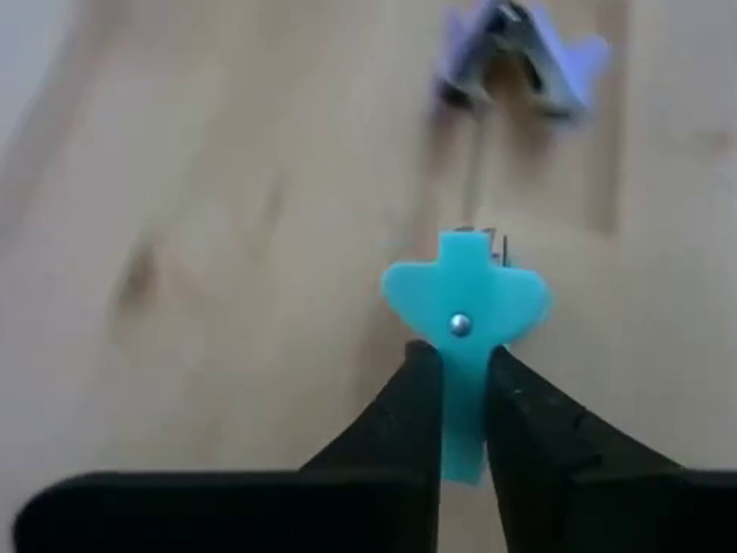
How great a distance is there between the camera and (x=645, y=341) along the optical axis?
136mm

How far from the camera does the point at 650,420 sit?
0.421 ft

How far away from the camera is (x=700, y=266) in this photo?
0.468 feet

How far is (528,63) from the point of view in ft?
0.48

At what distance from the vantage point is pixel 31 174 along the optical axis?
0.15m

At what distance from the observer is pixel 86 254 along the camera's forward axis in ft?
0.47

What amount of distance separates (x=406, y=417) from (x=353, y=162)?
9.9 centimetres

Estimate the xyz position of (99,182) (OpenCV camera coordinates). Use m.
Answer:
(-0.077, -0.027, 0.151)

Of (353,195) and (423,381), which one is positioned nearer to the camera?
(423,381)

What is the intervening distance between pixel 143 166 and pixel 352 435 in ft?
0.39

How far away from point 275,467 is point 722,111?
0.18 meters

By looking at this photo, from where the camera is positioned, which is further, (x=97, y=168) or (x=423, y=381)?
(x=97, y=168)

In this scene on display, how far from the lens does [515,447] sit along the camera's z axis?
0.07 m

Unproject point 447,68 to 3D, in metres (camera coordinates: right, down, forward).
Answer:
(0.023, -0.060, 0.141)

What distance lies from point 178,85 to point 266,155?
0.04 m

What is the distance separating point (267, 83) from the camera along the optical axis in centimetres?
16.2

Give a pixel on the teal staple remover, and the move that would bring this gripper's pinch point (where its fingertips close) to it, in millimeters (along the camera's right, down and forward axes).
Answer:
(464,315), offset (-1, -12, -7)

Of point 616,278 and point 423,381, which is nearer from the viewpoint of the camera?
point 423,381
